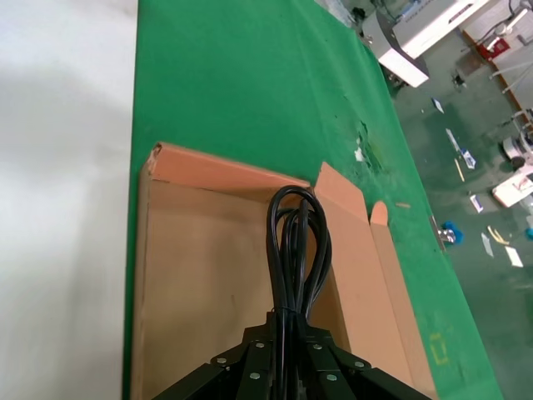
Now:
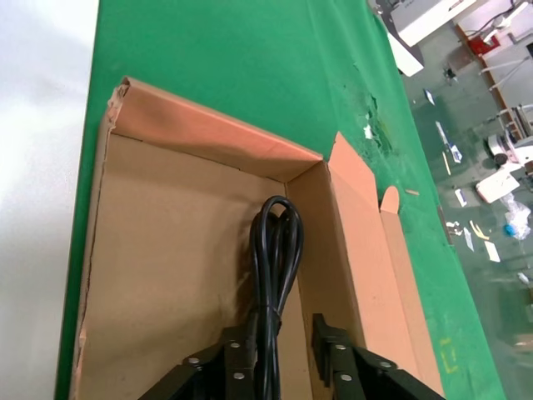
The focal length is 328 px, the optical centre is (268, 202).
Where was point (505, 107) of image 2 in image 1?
[519, 108]
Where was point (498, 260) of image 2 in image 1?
[521, 265]
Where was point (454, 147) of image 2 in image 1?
[466, 153]
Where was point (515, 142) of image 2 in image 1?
[531, 144]
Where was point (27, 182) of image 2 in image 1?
[96, 219]
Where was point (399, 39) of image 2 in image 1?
[402, 53]
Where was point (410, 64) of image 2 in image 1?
[415, 76]
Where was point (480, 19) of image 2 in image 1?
[486, 24]
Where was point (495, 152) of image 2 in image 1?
[511, 156]
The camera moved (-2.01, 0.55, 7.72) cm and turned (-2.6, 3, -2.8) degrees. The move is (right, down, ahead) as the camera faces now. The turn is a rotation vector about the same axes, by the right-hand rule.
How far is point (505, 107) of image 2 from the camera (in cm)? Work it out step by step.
Match in image 1: (519, 108)
Lens distortion: small
Corrected for the turn = (519, 108) rotated by (2.6, -3, 2.8) degrees = (500, 107)
Disparity in x = 500 - 505 = -5 px, too small to triangulate
Estimated depth ~ 631.5 cm
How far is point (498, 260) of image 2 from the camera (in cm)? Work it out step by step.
Match in image 1: (521, 265)
Lens distortion: small
Corrected for the turn = (521, 265) rotated by (2.6, -3, 2.8) degrees = (490, 259)
Disparity in x = 490 - 498 = -8 px, too small to triangulate
Estimated depth ~ 319.8 cm
